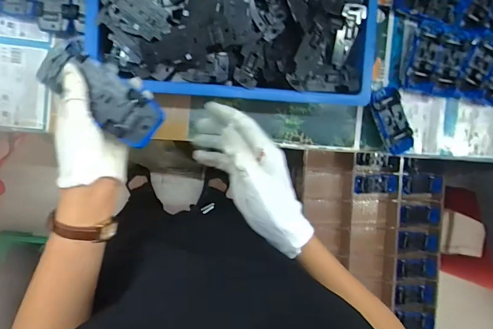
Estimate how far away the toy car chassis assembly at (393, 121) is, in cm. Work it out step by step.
Edge pixels: (380, 89), (402, 154)
Actual span ≈ 13.2 cm
Apparent span = √((402 - 380)² + (154 - 89)²) = 69 px
Focal length ≈ 350 px
Distance from the camera = focal length · actual span / apparent span = 350 · 13.2 / 69 = 67.0 cm
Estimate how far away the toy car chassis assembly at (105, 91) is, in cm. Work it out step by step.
Edge pixels: (46, 55), (156, 132)
Actual span ≈ 13.5 cm
Apparent span = √((156 - 46)² + (132 - 55)²) = 134 px
Distance from the camera = focal length · actual span / apparent span = 350 · 13.5 / 134 = 35.3 cm
